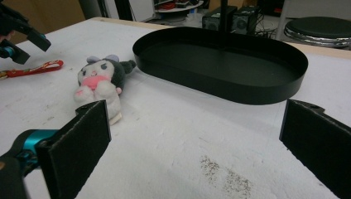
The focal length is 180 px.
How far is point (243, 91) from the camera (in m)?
0.225
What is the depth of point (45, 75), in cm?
35.3
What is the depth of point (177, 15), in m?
2.498
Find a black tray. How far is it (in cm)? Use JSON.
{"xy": [264, 89], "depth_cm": 21.5}
